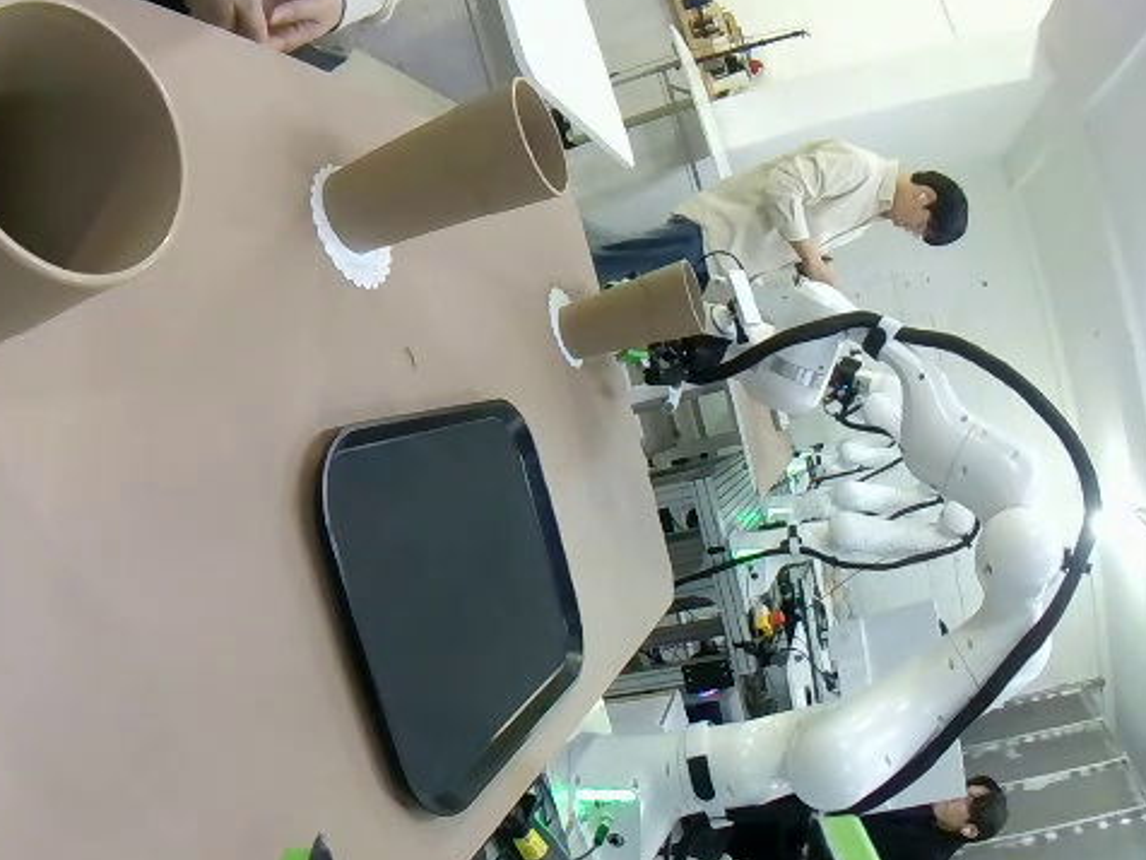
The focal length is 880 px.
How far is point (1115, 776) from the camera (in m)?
4.212
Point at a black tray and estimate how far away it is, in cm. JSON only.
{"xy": [446, 557], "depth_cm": 63.7}
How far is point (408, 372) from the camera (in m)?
0.636
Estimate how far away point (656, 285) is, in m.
0.942
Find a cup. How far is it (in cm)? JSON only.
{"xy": [18, 189], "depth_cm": 22.7}
